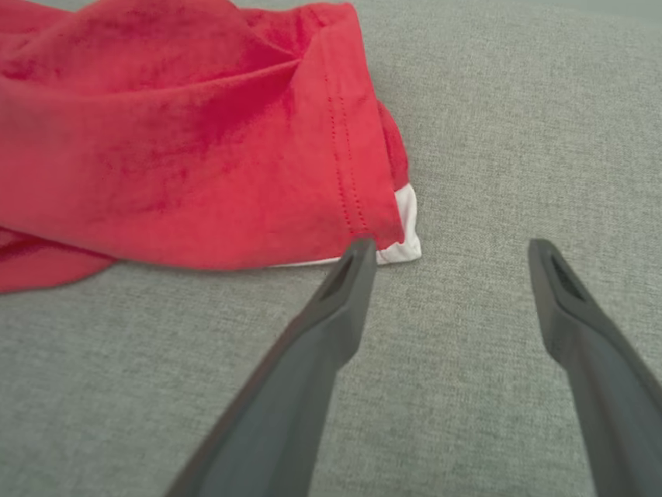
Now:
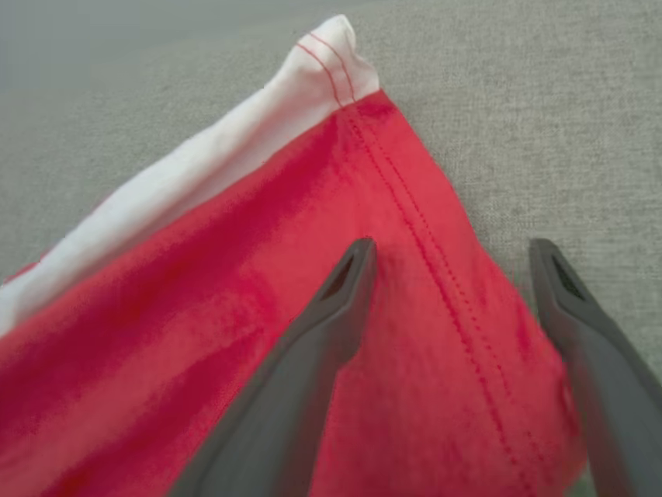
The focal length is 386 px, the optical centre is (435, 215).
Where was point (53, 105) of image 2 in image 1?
out of view
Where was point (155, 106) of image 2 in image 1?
out of view
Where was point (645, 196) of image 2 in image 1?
[542, 81]
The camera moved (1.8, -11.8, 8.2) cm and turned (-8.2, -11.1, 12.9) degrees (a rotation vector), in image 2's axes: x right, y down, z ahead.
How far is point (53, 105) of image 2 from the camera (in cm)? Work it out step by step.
Same point in image 1: out of view, so can't triangulate
Depth by eye: about 22.7 cm
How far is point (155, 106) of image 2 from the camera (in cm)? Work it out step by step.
Same point in image 1: out of view, so can't triangulate
Depth by eye: about 19.4 cm
